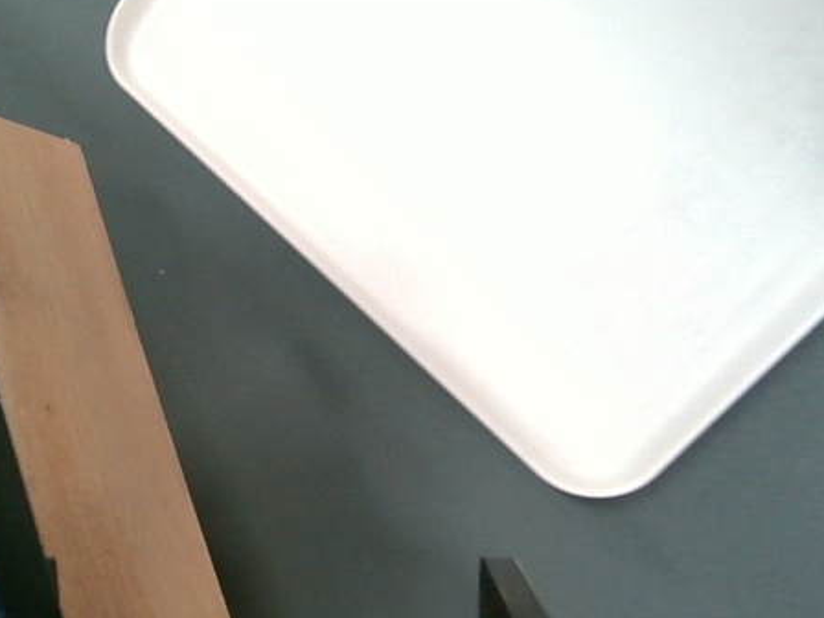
gripper centering move for the white tray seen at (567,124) - 5.1 inches to the right, then 4.9 inches up
forward reach from the fingertips to the white tray - 7.5 inches
